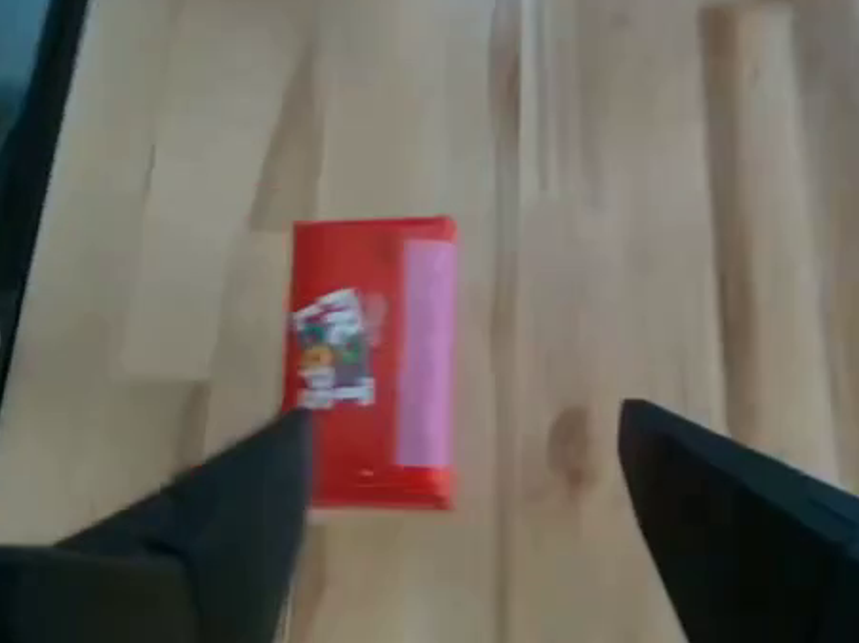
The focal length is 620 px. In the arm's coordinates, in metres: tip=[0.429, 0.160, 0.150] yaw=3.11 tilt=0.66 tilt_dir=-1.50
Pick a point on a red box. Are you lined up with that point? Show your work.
Red box: at (400, 288)
Going straight down, the gripper lands at: (466, 471)
Offset right in the picture ≈ -0.016 m
Offset up in the picture ≈ 0.038 m
Picture right, in the arm's axes = (cos(yaw), sin(yaw)) = (cos(3.11), sin(3.11)) = (-1.000, 0.032)
Picture up, in the arm's axes = (-sin(yaw), cos(yaw)) = (-0.032, -1.000)
Move = offset right · picture right + offset up · picture up = -0.016 · (-1.000, 0.032) + 0.038 · (-0.032, -1.000) = (0.015, -0.039) m
Goal = tip + move = (0.429, 0.160) + (0.015, -0.039) = (0.444, 0.121) m
Length of the move = √(0.015² + (-0.039)²) = 0.042 m
Lined up (within 0.02 m)? 0.042 ≥ 0.02, so no
